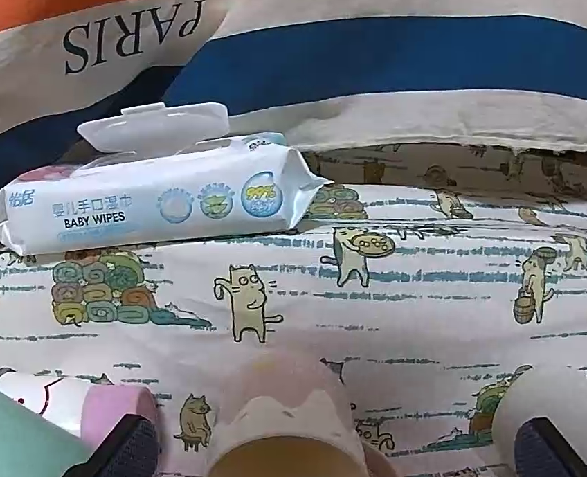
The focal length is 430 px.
<question>Pick the nearer of the spot at pixel (536, 181) and the spot at pixel (46, 228). Format: JSON</question>
<answer>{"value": "spot at pixel (46, 228)"}</answer>
<question>Pick the nearer of the spot at pixel (438, 311) and the spot at pixel (246, 94). Format: JSON</question>
<answer>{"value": "spot at pixel (438, 311)"}</answer>
<question>Tell me the distance from the viewpoint to the spot at pixel (114, 268). (in cm) Format: JSON</question>
<answer>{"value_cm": 25.1}</answer>
<question>What's the camera's distance to the spot at pixel (228, 285) (cm)? Format: JSON</question>
<answer>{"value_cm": 25.5}</answer>
<question>How far are the spot at pixel (228, 285) and the spot at pixel (246, 94) from each other (cm)? Format: JSON</question>
<answer>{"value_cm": 14.9}</answer>
<question>how far apart the spot at pixel (46, 228) and the spot at pixel (438, 311)
(in cm) Format: JSON</question>
<answer>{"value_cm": 25.4}</answer>
